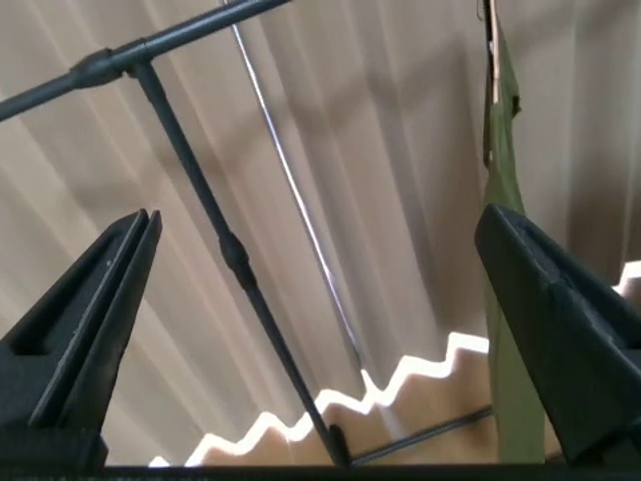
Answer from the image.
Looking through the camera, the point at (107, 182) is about 73.1 cm away.
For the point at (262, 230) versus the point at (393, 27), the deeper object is the point at (262, 230).
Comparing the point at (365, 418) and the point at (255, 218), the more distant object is the point at (365, 418).
